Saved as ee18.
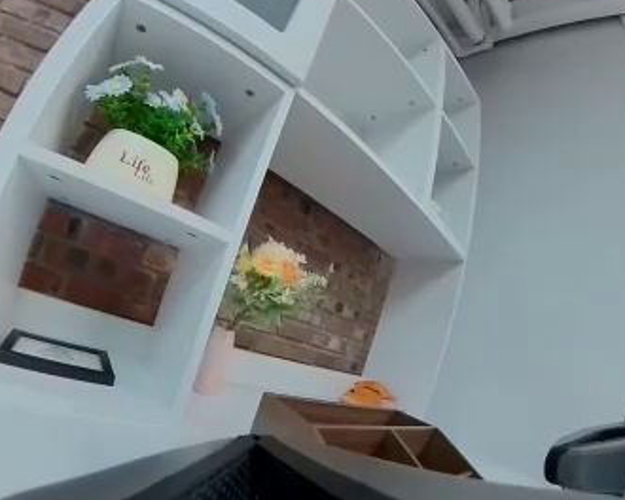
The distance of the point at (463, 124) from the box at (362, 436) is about one thousand one hundred sixty-three millimetres.
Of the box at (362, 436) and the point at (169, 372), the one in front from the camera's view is the box at (362, 436).
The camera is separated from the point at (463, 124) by one thousand twenty-seven millimetres.
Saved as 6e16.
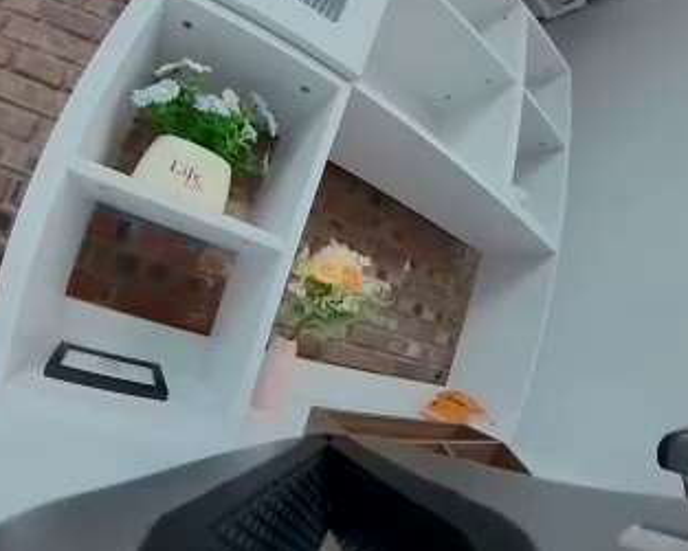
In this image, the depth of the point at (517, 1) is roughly seven hundred fifteen millimetres.
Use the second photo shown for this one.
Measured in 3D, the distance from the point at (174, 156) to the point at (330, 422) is three hundred thirty-seven millimetres.
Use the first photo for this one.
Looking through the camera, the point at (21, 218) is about two hundred fifty-seven millimetres away.
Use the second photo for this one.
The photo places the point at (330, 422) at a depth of two hundred twenty-two millimetres.
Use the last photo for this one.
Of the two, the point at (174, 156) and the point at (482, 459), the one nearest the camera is the point at (482, 459).
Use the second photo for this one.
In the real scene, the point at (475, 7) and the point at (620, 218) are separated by eight hundred twenty millimetres, point to point.
